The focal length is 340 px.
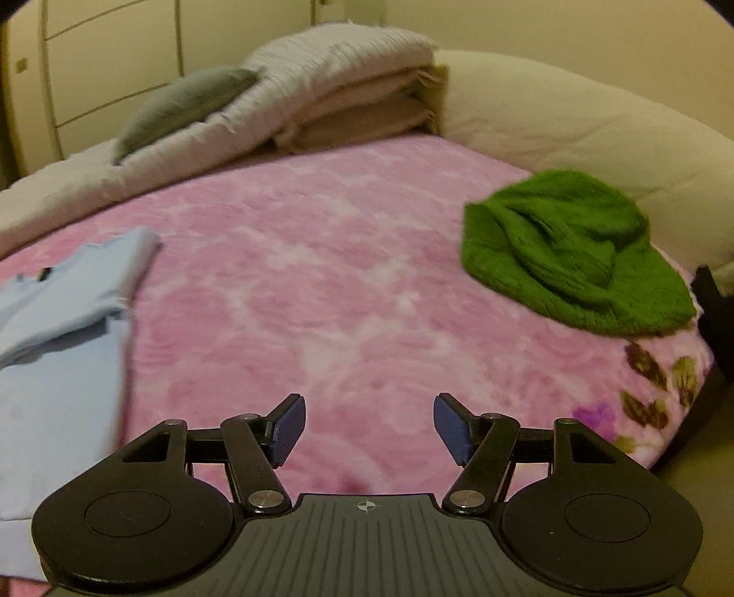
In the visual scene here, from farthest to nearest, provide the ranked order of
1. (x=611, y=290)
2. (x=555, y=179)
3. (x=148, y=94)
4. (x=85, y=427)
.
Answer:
(x=148, y=94) → (x=555, y=179) → (x=611, y=290) → (x=85, y=427)

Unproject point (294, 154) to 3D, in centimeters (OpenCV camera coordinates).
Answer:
(-16.7, -37.1, 68.8)

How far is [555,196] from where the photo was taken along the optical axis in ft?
1.229

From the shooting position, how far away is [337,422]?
8.95 inches

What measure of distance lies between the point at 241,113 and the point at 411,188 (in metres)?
0.401

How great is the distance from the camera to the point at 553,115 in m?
0.511

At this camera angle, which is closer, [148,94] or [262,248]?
[262,248]

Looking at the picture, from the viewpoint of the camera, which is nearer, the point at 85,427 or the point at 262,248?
the point at 85,427

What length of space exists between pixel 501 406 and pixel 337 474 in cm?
12.5

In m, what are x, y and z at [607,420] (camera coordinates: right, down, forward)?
(0.186, 0.078, 0.212)

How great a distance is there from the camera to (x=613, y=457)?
0.062 metres

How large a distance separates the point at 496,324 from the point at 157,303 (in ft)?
1.170

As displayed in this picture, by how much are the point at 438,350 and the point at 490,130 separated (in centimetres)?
61.0

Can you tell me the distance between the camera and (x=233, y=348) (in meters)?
0.283

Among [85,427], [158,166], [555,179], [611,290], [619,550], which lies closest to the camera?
[619,550]

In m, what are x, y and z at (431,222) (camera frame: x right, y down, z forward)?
(0.083, -0.132, 0.440)

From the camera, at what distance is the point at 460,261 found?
0.369 m

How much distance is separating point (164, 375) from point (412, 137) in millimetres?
748

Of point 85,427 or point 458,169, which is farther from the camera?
point 458,169

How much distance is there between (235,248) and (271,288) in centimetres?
11.2

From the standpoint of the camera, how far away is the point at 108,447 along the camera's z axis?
0.197 m

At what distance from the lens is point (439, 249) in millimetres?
388

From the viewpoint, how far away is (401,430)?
22.1 cm
